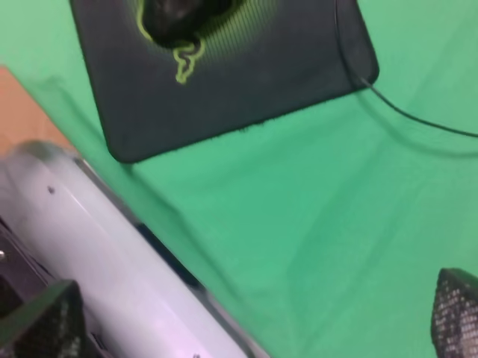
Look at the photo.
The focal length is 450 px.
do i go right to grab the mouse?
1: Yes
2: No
2
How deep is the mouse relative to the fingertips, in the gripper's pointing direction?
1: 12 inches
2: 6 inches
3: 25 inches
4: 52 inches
1
